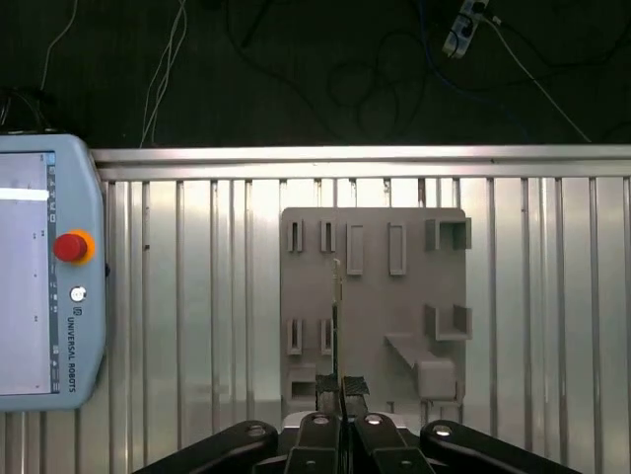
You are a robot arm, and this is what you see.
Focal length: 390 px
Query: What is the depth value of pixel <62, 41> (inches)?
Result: 52.2 inches.
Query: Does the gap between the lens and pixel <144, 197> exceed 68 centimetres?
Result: Nope.
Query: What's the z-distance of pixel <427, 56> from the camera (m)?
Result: 1.289 metres.
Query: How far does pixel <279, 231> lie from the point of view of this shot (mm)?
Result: 449 millimetres.
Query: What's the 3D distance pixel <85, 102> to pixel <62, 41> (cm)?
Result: 23.2 centimetres.
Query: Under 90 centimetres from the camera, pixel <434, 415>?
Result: Yep.
